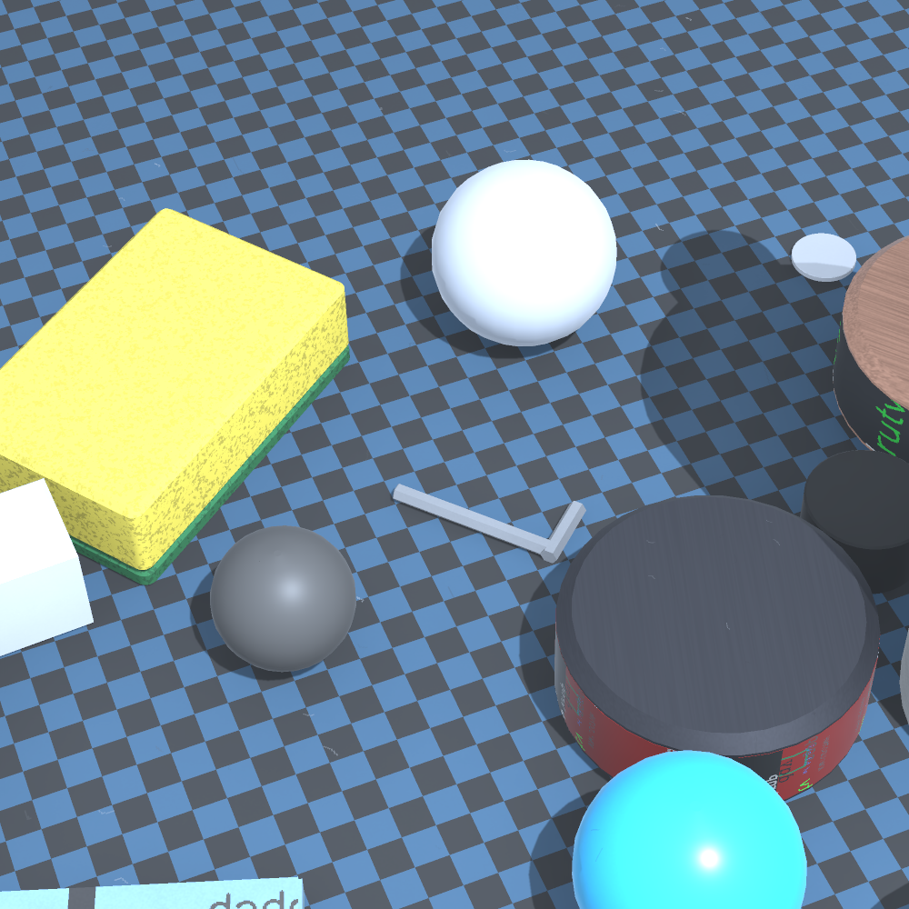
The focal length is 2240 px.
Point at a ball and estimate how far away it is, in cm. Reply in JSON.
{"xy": [283, 598], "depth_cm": 59.0}
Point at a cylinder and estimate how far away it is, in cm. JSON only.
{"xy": [864, 512], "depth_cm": 62.4}
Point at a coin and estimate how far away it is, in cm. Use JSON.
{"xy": [824, 257], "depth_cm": 71.8}
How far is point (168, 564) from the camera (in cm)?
64.1
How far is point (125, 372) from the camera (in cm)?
64.8
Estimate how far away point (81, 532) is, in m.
0.636
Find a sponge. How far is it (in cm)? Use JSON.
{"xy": [166, 387], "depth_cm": 64.4}
